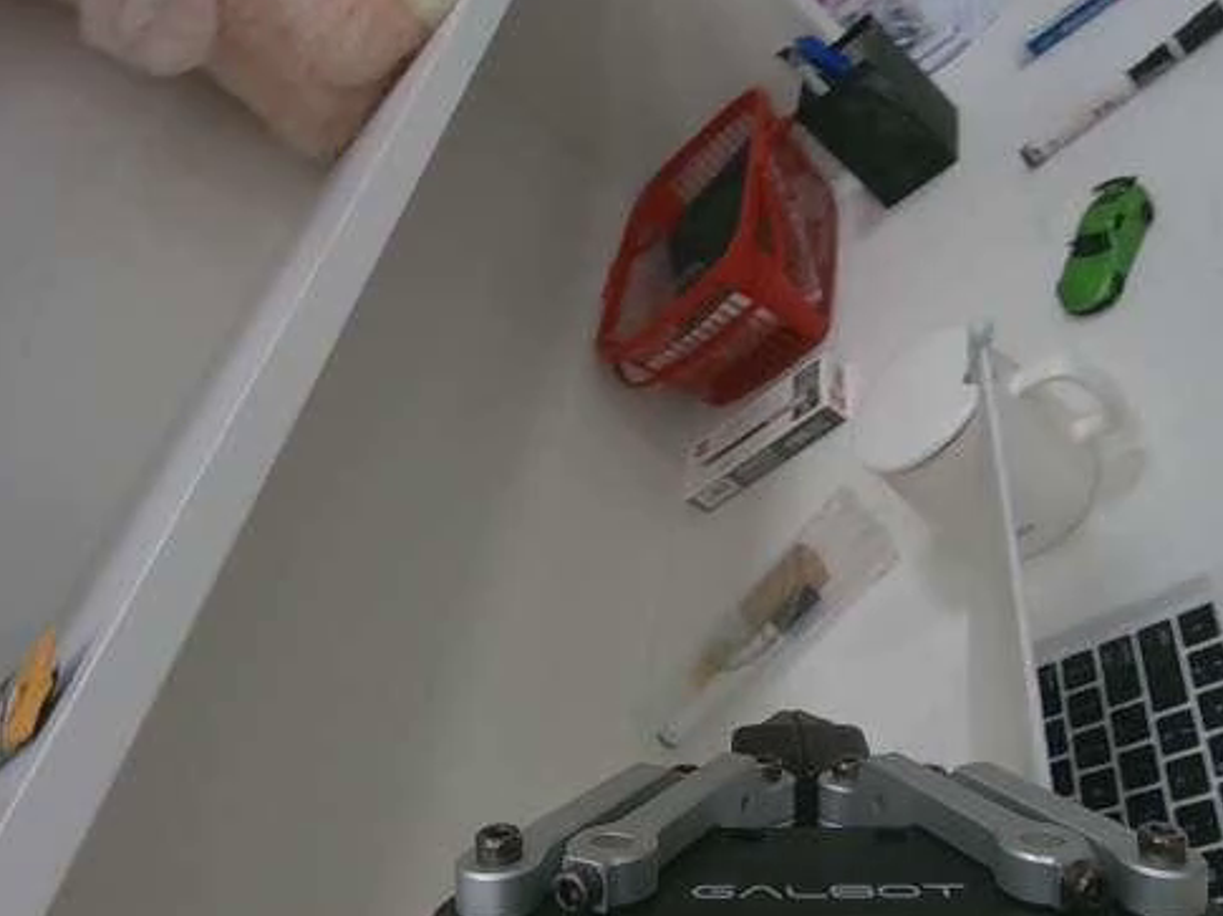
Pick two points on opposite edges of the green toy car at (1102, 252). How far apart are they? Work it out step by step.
True span ≈ 8.8 cm
Edge pixels: (1075, 315), (1134, 178)
Span in pixels = sqrt((1134 - 1075)^2 + (315 - 178)^2) = 149 px
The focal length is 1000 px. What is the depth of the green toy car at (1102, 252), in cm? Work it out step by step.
Distance from the camera = focal length * true span / span in pixels = 1000 * 8.8 / 149 = 59.1 cm
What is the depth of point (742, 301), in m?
0.73
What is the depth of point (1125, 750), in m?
0.41
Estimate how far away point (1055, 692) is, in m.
0.45
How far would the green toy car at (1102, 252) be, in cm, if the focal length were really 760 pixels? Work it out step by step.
Distance from the camera = focal length * true span / span in pixels = 760 * 8.8 / 149 = 44.9 cm
